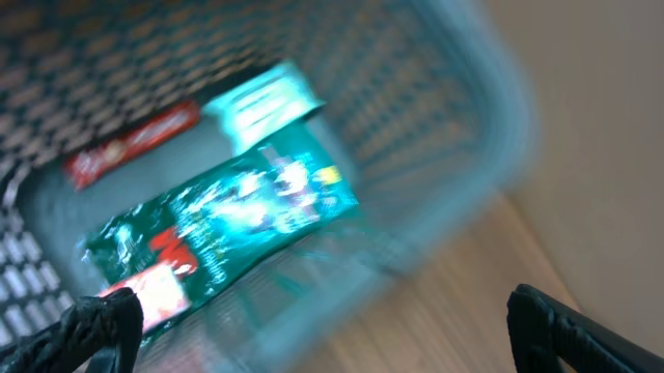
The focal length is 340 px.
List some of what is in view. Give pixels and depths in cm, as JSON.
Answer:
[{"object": "basket", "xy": [488, 155], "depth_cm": 23.9}]

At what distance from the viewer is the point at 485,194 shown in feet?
0.722

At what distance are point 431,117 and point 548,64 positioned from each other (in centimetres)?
23.2

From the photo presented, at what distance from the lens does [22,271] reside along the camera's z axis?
0.304m

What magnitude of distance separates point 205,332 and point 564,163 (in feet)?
1.672

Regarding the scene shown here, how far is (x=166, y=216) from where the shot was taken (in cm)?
38.0

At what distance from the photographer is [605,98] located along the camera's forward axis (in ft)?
1.271

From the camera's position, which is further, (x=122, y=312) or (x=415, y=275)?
(x=415, y=275)

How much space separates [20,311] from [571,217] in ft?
2.165

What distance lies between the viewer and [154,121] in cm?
39.7

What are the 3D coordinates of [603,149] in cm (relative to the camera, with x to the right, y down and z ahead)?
(33.9, -4.7, 41.8)

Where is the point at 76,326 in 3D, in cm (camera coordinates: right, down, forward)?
(-5.3, 2.9, 6.9)

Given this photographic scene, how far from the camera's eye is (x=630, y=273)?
47.1 cm

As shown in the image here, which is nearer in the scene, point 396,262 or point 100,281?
point 396,262

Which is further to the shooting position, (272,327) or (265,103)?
(265,103)

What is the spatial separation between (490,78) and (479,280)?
1.237 feet

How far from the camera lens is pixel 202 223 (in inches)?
15.20

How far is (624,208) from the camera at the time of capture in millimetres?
432
